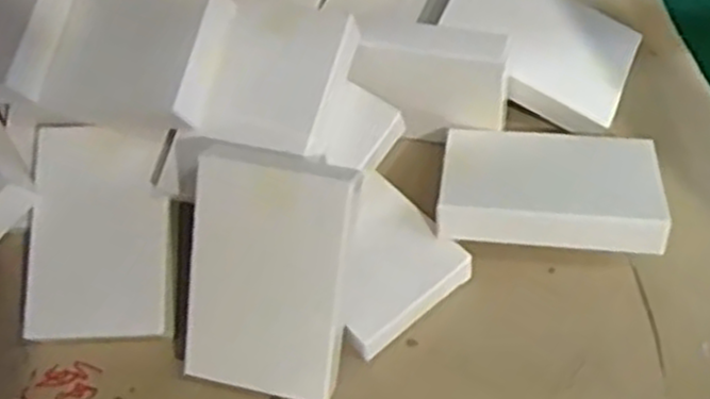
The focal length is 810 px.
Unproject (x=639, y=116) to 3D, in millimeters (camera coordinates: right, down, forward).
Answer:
(161, -47, 454)

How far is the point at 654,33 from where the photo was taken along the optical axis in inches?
19.67

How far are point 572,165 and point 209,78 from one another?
192 mm

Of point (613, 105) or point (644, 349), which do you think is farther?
point (613, 105)

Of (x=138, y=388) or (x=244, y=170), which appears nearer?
(x=244, y=170)

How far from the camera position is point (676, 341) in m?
0.39

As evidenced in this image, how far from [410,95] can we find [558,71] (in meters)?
0.09

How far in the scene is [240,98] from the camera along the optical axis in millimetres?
417

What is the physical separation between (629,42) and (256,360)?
281 millimetres

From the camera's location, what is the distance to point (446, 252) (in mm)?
405

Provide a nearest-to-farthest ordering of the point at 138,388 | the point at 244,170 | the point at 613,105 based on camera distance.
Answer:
the point at 244,170
the point at 138,388
the point at 613,105

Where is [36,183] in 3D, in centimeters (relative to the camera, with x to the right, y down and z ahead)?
(-16.6, -0.8, 42.5)

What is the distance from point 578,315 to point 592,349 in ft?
0.06

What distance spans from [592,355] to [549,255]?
58 mm

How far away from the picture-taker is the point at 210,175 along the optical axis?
1.182ft

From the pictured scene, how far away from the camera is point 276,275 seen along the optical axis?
0.37 meters

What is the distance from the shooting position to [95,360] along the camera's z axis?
1.357 ft

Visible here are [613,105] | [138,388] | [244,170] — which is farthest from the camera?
[613,105]

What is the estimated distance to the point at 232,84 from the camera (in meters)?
0.41

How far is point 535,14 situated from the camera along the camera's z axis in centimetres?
46.7

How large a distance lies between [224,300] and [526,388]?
0.15m

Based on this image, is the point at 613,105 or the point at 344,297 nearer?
the point at 344,297

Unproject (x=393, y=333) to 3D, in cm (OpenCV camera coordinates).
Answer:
(1.9, 6.7, 40.4)
